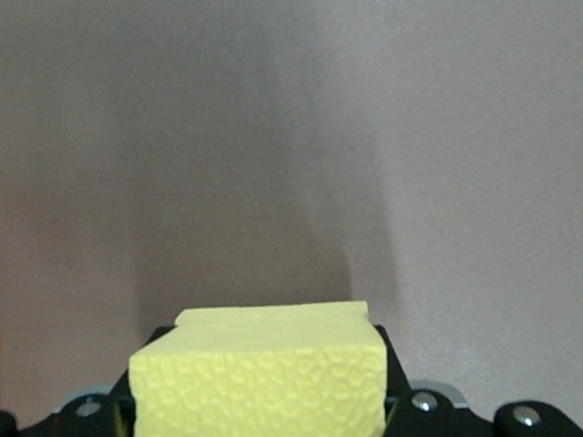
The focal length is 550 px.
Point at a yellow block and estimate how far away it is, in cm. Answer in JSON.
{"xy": [255, 396], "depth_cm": 11.8}
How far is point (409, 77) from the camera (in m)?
0.202
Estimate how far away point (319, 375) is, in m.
0.119
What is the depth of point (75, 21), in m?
0.206
